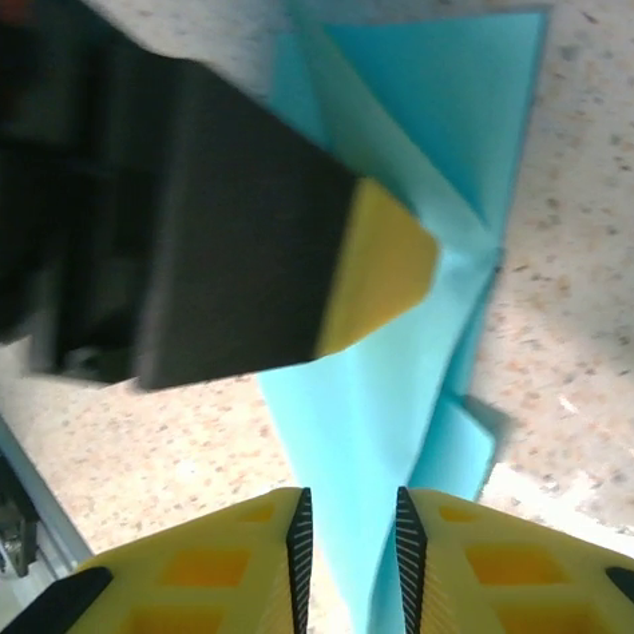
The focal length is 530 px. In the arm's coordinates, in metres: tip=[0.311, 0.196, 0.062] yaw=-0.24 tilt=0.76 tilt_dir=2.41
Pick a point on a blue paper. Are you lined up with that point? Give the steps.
Blue paper: at (420, 106)
Going straight down, the gripper lands at: (498, 426)
Error right in the image ≈ -0.024 m
Error up in the image ≈ 0.085 m
Image right, in the arm's axes = (cos(yaw), sin(yaw)) = (cos(-0.24), sin(-0.24)) = (0.971, -0.238)
Image up, in the arm's axes = (-sin(yaw), cos(yaw)) = (0.238, 0.971)
Move = error right × image right + error up × image up = -0.024 × (0.971, -0.238) + 0.085 × (0.238, 0.971) = (-0.003, 0.088) m
Goal = tip + move = (0.311, 0.196) + (-0.003, 0.088) = (0.308, 0.284) m
Distance to move = √((-0.003)² + 0.088²) = 0.088 m
Lined up (within 0.02 m)? 0.088 ≥ 0.02, so no
